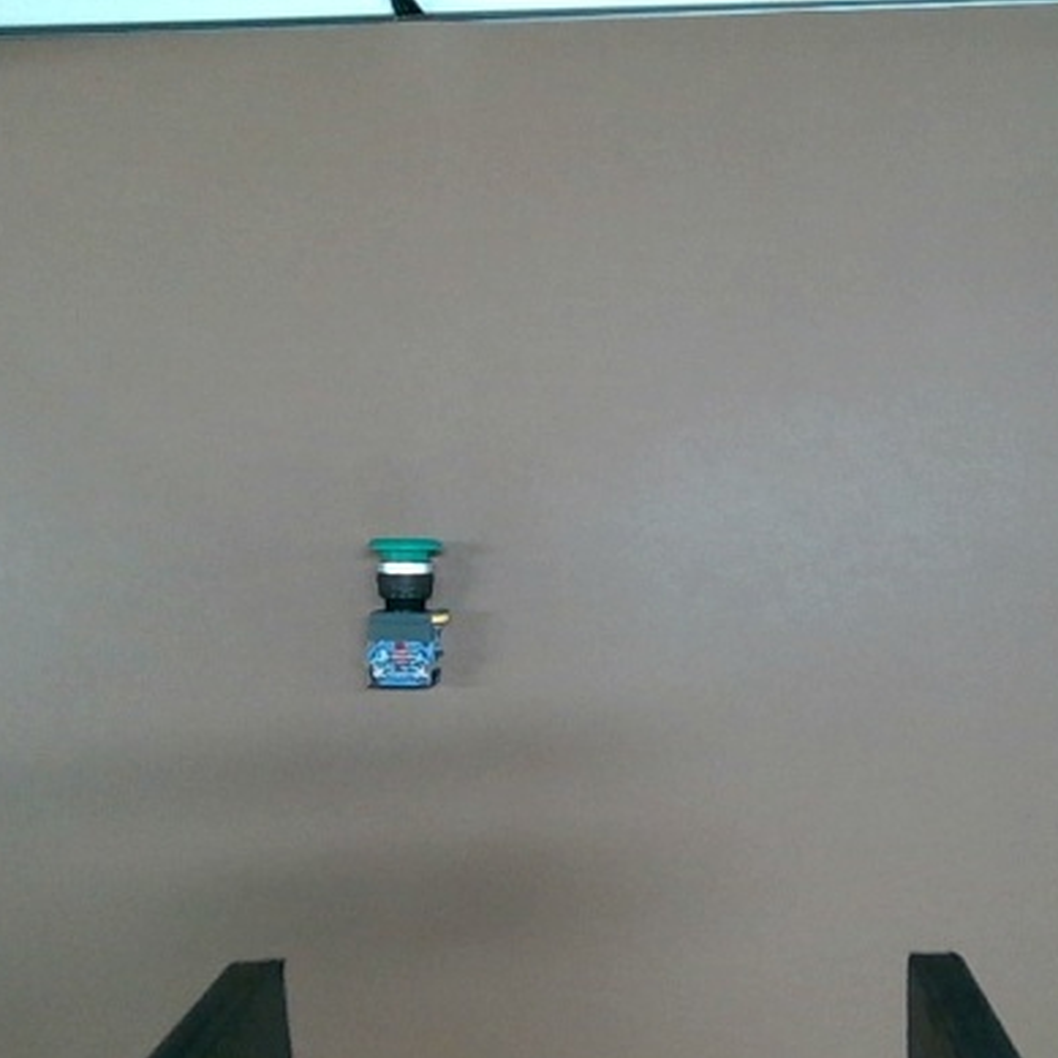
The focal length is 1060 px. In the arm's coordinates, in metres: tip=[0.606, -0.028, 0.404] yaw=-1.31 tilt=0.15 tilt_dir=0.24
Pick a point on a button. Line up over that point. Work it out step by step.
Button: pixel (409, 613)
Where the gripper would land: (640, 727)
Gap right in the image ≈ -0.119 m
Gap up in the image ≈ 0.064 m
Image right, in the arm's axes = (cos(yaw), sin(yaw)) = (cos(-1.31), sin(-1.31)) = (0.258, -0.966)
Image up, in the arm's axes = (-sin(yaw), cos(yaw)) = (0.966, 0.258)
Move = gap right × image right + gap up × image up = -0.119 × (0.258, -0.966) + 0.064 × (0.966, 0.258) = (0.031, 0.131) m
Target = tip + move = (0.606, -0.028) + (0.031, 0.131) = (0.637, 0.103) m
Length of the move = √(0.031² + 0.131²) = 0.135 m
Already lined up (within 0.02 m)? 0.135 ≥ 0.02, so no
